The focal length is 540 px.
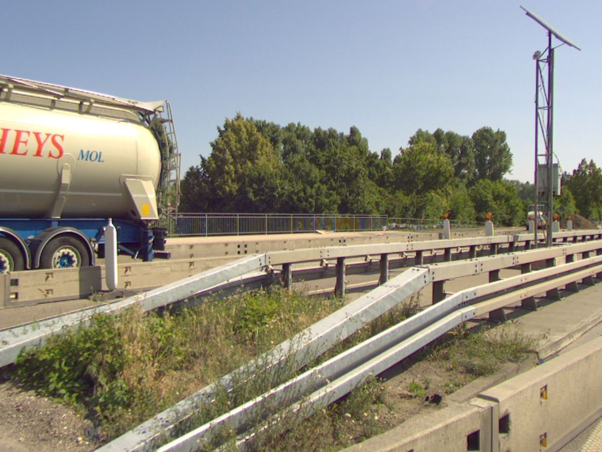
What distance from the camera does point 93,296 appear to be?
883 centimetres

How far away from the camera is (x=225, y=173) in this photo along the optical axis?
47.0 meters

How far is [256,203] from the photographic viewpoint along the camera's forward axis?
41.6m

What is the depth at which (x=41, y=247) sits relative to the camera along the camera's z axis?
987 cm

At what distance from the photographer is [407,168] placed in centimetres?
5400

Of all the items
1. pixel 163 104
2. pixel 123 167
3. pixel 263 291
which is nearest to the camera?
pixel 263 291

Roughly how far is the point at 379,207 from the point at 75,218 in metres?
36.9

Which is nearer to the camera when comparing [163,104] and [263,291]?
[263,291]

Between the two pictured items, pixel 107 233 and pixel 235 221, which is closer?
pixel 107 233

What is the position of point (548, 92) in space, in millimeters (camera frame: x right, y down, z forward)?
(6330, -3345, 14852)

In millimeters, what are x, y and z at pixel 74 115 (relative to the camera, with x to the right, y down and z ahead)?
(-4427, -2089, 10119)

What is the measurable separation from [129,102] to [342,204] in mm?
34774

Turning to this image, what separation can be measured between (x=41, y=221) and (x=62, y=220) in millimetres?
425

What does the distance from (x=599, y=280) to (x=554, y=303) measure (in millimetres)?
3606

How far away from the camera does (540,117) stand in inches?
582

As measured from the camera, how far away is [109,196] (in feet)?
35.4

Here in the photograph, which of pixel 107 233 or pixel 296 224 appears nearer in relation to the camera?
pixel 107 233

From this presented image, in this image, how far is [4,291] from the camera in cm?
785

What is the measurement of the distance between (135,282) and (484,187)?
262ft

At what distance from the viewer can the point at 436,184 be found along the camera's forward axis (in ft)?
179

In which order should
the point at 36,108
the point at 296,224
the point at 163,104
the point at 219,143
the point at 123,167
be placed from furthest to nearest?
the point at 219,143, the point at 296,224, the point at 163,104, the point at 123,167, the point at 36,108

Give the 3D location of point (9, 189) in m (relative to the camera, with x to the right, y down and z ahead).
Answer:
(-5.18, -0.61, 9.08)

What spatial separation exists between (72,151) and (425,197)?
44811mm
